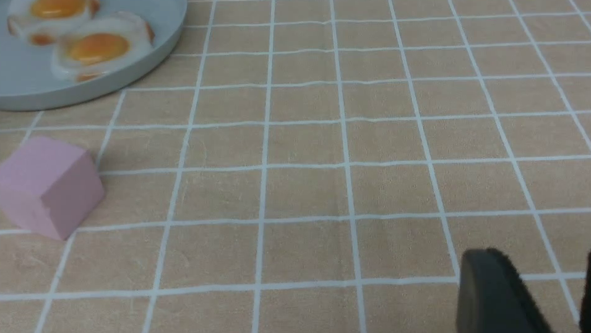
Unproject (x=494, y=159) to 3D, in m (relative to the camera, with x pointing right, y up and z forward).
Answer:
(0.114, 0.004, 0.318)

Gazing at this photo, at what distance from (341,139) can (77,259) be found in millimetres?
156

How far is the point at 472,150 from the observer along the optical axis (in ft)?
1.062

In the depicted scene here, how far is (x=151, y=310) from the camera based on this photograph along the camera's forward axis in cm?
26.0

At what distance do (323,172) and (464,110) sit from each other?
0.341 ft

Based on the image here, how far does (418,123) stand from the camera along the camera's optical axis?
0.343m

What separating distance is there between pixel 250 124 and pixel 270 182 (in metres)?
0.051

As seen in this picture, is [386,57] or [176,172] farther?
[386,57]

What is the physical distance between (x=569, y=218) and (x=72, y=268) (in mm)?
250

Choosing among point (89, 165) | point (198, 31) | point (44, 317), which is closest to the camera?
point (44, 317)

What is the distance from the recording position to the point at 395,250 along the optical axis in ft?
0.907

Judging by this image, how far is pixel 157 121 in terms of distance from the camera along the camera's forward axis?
354 mm

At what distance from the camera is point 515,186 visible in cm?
30.2

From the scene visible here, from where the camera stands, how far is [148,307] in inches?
10.29

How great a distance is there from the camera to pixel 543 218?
28.6 centimetres

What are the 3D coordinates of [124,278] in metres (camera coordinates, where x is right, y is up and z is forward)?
(-0.081, -0.053, 0.273)

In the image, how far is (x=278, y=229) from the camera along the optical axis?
0.290 meters

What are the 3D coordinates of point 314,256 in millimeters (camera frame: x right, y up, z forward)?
(9, -44, 277)

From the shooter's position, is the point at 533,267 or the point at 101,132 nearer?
the point at 533,267

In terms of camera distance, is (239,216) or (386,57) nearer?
(239,216)

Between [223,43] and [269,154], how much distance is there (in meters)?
0.126

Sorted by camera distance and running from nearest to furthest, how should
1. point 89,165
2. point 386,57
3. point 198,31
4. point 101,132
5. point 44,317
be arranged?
point 44,317
point 89,165
point 101,132
point 386,57
point 198,31

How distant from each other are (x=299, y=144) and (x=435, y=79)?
11.1 cm
